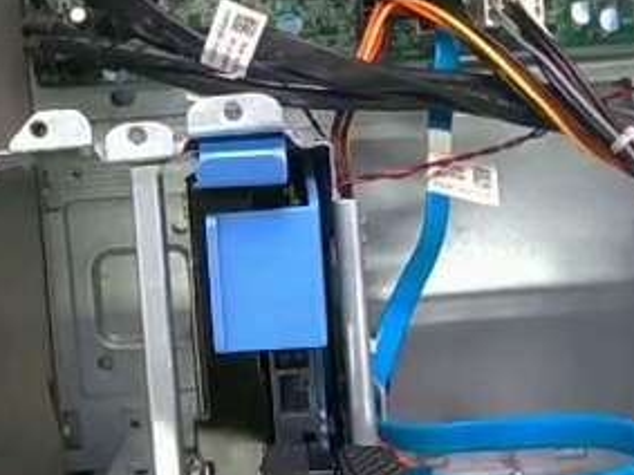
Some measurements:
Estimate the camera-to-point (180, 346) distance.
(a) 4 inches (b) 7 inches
(b) 7 inches
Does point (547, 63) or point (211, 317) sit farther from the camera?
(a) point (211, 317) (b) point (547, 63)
(b) point (547, 63)
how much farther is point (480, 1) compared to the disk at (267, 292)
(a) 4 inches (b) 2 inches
(a) 4 inches
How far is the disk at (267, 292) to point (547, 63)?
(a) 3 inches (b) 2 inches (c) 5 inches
(c) 5 inches
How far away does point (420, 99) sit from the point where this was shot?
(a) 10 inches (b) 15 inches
(a) 10 inches
